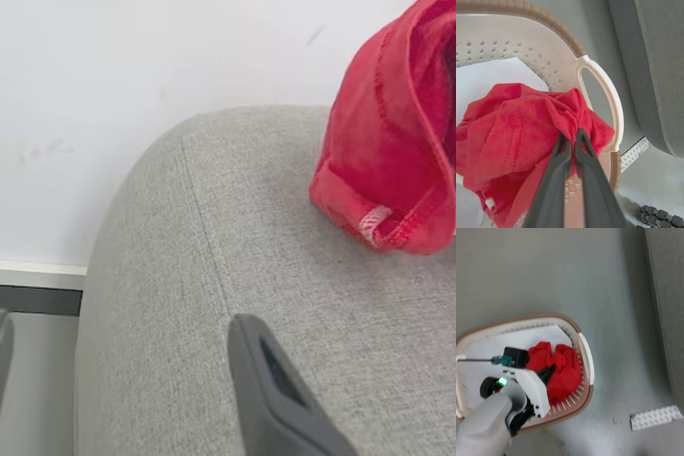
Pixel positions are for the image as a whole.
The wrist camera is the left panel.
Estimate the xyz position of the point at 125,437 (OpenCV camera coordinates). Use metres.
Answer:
(-0.043, 0.088, 0.221)

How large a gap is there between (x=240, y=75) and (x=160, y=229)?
266 mm

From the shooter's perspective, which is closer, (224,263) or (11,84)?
(224,263)

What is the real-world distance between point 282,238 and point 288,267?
19 millimetres

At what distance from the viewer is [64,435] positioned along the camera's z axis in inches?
19.71

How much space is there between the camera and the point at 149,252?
0.28 meters

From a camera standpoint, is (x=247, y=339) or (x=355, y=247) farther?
(x=355, y=247)

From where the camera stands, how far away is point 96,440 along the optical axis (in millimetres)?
252

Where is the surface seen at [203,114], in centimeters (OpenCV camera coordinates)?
(-1.8, -7.3, 36.8)

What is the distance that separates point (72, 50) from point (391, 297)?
0.36 meters

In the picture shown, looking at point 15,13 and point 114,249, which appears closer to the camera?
point 114,249

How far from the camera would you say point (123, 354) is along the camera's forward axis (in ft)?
0.83

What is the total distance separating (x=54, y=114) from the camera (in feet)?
1.61

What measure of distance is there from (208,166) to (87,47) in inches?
8.84

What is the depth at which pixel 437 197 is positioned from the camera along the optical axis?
0.19 m

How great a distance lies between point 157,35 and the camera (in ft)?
1.55

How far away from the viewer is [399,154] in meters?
0.20

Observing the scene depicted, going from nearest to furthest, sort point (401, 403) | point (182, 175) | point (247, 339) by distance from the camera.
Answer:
point (247, 339) → point (401, 403) → point (182, 175)

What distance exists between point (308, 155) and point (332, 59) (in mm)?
246

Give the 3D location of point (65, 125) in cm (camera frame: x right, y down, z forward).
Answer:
(-14.9, -9.5, 49.7)

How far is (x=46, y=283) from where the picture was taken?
22.95 inches

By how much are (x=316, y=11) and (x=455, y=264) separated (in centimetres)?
32.2

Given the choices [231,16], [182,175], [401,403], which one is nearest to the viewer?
[401,403]
